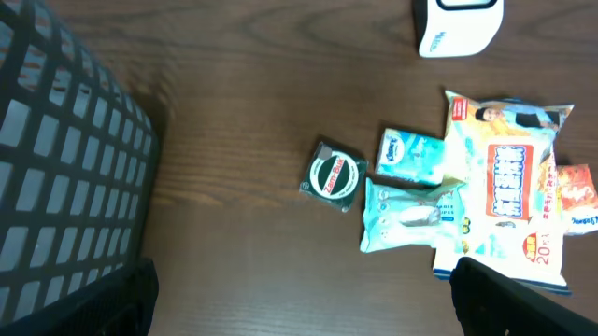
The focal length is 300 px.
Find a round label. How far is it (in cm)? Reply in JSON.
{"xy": [333, 173], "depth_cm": 35.1}
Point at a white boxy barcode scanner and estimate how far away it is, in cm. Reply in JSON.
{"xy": [458, 23], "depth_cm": 35.2}
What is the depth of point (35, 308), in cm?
20.2
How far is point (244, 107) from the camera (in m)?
0.399
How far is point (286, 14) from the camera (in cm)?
42.8
